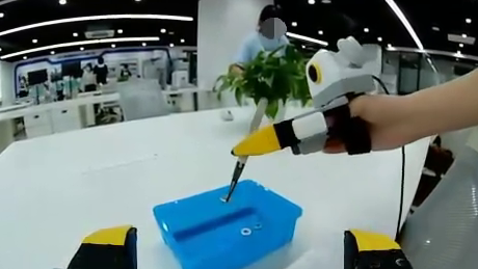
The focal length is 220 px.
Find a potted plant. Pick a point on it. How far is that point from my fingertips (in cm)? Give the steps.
Where the fingertips would meet: pixel (249, 228), depth: about 11.6 cm
Potted plant: pixel (275, 78), depth: about 74.7 cm
Ahead = object depth - fingertip depth = 74.7 - 11.6 = 63.1 cm
Right of the fingertips: about 10.9 cm
Down from the fingertips: about -22.3 cm
Total distance = sqrt(ahead^2 + right^2 + down^2) = sqrt(63.1^2 + 10.9^2 + (-22.3)^2) = 67.8 cm
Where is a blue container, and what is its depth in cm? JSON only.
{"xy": [215, 238], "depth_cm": 28.0}
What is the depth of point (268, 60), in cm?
78.5
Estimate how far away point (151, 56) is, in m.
4.762
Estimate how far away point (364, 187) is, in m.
0.405
